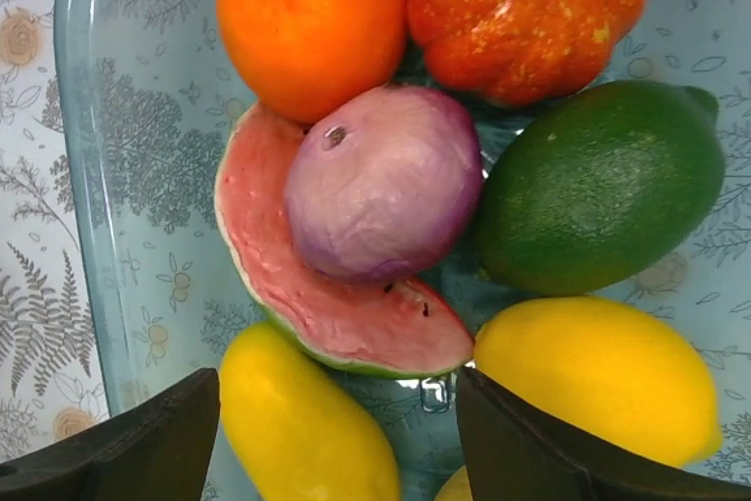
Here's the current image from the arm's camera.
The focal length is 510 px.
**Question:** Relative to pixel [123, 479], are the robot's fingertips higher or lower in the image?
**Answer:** In the image, the robot's fingertips appear higher than pixel [123, 479].

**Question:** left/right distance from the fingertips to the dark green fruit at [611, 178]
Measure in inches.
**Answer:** Roughly 3.4 inches right for the dark green fruit at [611, 178].

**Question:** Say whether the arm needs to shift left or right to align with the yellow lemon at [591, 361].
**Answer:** Right.

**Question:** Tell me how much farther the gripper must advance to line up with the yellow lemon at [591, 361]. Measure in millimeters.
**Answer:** Approximately 18 millimeters.

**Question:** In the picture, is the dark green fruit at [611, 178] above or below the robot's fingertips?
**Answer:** The dark green fruit at [611, 178] appears above the robot's fingertips in the picture.

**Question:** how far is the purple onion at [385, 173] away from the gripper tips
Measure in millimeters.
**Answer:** About 66 millimeters.

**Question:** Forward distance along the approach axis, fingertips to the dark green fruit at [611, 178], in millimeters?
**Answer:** 54 millimeters ahead.

